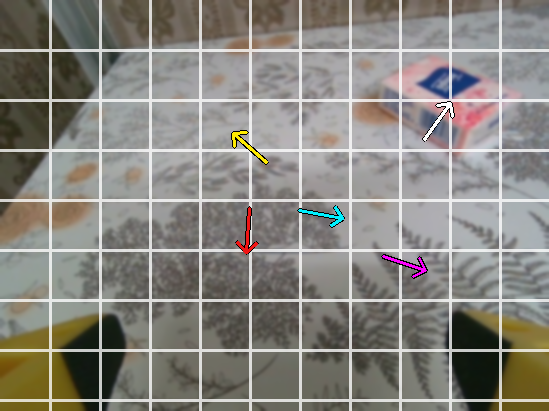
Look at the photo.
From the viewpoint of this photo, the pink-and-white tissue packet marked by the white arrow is 21.0 centimeters away.
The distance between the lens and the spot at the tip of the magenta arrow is 17.1 centimeters.
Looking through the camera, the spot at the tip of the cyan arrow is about 19.9 centimeters away.
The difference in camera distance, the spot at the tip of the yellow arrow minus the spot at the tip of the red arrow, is 7.2 centimeters.
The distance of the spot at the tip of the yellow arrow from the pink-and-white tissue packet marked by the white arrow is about 15.5 centimeters.
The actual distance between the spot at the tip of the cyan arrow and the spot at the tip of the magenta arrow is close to 5.3 centimeters.
